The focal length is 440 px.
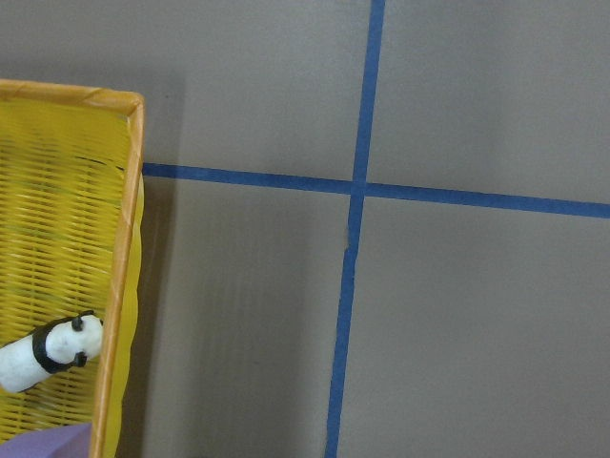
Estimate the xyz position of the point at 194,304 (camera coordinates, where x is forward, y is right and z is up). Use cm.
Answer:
(33.7, -8.5, -5.9)

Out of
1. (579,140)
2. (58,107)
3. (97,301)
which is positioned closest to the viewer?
(58,107)

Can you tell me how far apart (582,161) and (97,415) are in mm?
364

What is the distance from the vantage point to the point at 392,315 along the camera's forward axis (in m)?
0.323

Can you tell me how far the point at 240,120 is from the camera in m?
0.335

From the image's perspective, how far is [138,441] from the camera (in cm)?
34.1

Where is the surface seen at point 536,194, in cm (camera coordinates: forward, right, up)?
(31.4, 16.4, 2.4)

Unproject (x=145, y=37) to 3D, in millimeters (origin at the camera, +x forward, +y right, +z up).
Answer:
(344, -126, 148)

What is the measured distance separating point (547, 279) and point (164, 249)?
283mm

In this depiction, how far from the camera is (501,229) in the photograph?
0.316m

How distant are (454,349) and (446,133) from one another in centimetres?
15.7

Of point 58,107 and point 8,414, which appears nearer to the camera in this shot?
point 58,107

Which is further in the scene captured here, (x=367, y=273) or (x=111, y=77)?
(x=111, y=77)

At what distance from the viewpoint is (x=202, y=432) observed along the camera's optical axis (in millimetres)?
336

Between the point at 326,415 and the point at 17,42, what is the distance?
384 millimetres

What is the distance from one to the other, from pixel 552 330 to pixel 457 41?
0.715 ft

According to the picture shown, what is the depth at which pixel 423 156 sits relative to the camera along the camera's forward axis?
32.1 centimetres

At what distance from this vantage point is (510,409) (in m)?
0.315

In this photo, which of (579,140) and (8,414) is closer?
(579,140)

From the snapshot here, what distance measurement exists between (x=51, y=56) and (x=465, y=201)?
1.123 feet

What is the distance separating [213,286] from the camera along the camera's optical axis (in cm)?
33.6

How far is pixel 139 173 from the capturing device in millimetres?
275

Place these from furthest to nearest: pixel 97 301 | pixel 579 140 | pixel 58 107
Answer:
pixel 97 301 > pixel 579 140 > pixel 58 107
